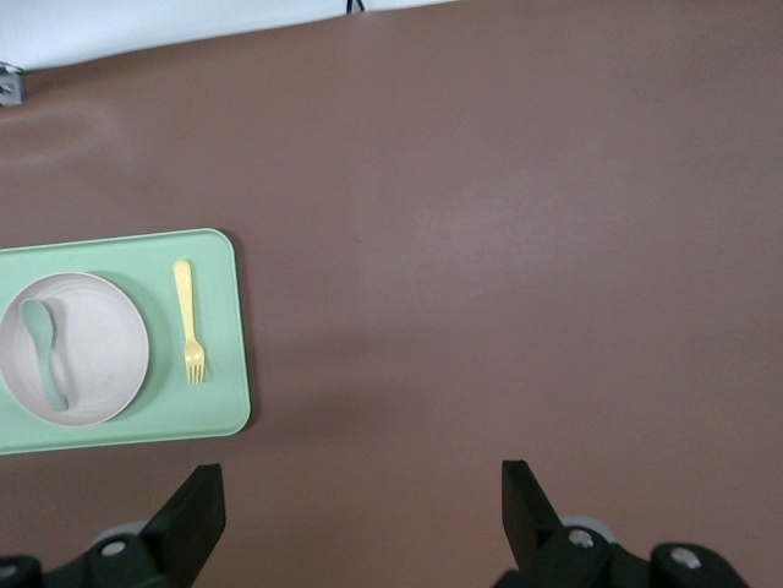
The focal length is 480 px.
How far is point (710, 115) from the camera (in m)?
0.58
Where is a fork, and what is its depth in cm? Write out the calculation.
Pixel: (193, 352)
Edge pixels: (182, 259), (198, 382)
Span in pixels = sqrt((198 - 182)^2 + (382 - 259)^2) = 124 px
Physical span: about 15.9 cm
Distance = focal length * physical span / span in pixels = 480 * 15.9 / 124 = 61.5 cm
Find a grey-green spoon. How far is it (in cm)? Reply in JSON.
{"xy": [37, 317], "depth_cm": 60.2}
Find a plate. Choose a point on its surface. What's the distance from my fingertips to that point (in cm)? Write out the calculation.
Where the fingertips would meet: at (363, 468), depth: about 16.4 cm
Plate: at (102, 343), depth: about 61.2 cm
Forward = object depth - fingertip depth = 61.2 - 16.4 = 44.8 cm
Right of the fingertips: about -37.0 cm
Down from the fingertips: about 0.2 cm
Total distance = sqrt(forward^2 + right^2 + down^2) = sqrt(44.8^2 + (-37.0)^2 + 0.2^2) = 58.1 cm
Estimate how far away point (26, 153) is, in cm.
61.4
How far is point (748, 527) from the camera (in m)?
0.59
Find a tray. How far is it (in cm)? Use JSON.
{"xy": [169, 409], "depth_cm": 61.3}
